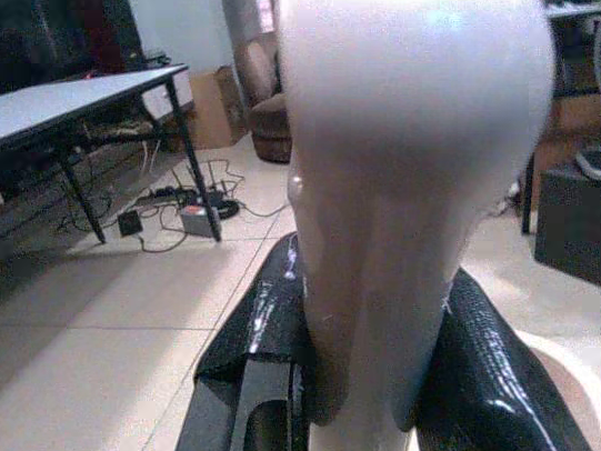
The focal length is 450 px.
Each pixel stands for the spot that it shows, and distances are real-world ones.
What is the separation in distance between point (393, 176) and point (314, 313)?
0.021 metres

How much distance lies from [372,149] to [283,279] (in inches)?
1.08

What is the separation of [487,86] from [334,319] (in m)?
0.034

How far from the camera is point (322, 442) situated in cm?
8.0

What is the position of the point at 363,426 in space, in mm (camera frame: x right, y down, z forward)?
(10, 32, 73)

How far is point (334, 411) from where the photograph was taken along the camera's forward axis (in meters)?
0.071

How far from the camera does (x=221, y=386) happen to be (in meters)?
0.061

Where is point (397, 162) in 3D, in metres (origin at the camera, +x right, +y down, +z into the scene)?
(0.012, -0.008, 0.054)

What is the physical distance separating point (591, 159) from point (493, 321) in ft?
3.989

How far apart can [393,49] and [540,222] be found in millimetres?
1277

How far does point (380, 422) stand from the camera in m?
0.072

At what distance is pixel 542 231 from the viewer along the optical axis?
117.1 centimetres

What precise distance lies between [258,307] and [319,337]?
0.034 feet

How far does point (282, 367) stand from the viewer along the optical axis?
59mm

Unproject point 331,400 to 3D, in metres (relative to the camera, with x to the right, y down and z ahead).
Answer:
(0.005, 0.027, 0.069)

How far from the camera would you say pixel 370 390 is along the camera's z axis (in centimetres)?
6.5

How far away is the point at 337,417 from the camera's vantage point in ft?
0.236

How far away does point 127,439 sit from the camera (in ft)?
3.172
